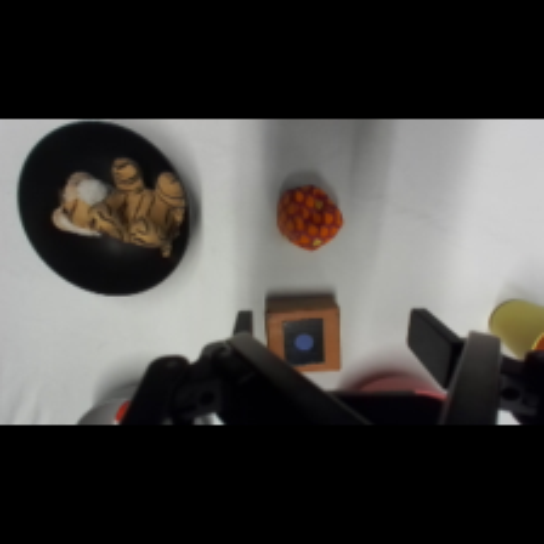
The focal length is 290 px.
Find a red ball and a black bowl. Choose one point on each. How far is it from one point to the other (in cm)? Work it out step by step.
Red ball: pixel (309, 217), depth ≈ 31.2 cm
Black bowl: pixel (93, 263), depth ≈ 34.7 cm
Gap across the image ≈ 25.6 cm
Depth gap = 34.7 - 31.2 = 3.5 cm
Straight-line distance = √(gap across the image² + depth gap²) = √(25.6² + 3.5²) = 25.8 cm
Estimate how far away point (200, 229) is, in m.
0.36
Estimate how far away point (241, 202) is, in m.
0.36
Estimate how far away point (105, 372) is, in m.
0.42
